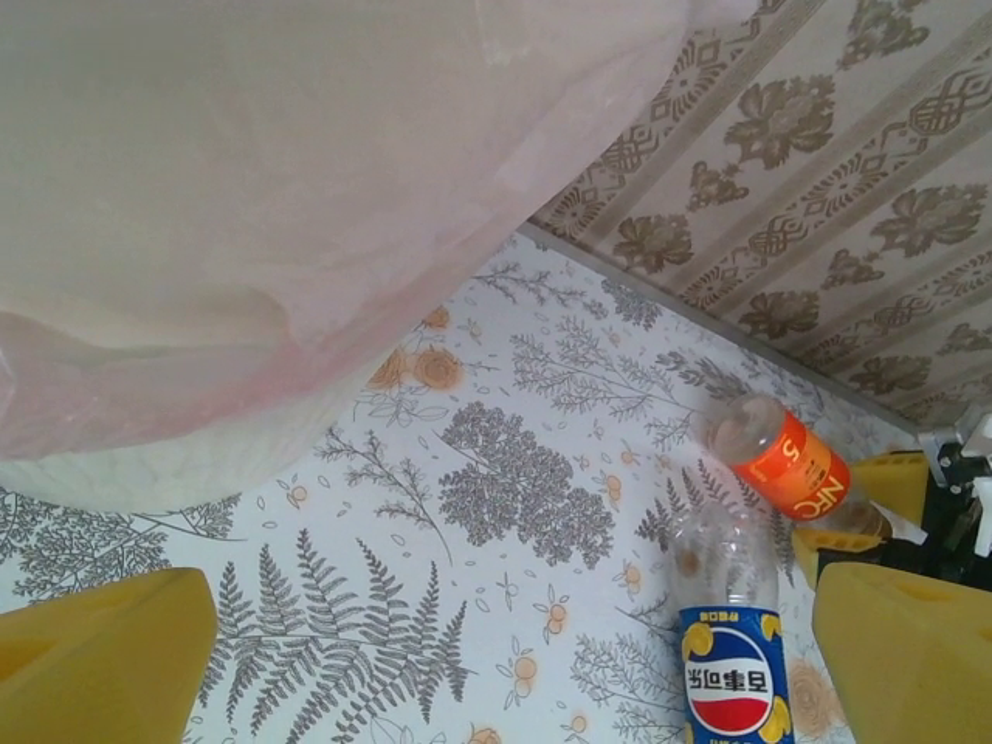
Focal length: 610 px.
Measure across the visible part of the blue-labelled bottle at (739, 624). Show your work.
Physical size ~ 5.5 cm
Edge pixels: (683, 630), (780, 621)
Size in the image = sqrt((780 - 683)**2 + (630 - 621)**2) = 97 px
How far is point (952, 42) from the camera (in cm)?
33.7
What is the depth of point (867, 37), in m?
0.343
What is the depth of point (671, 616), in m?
0.386
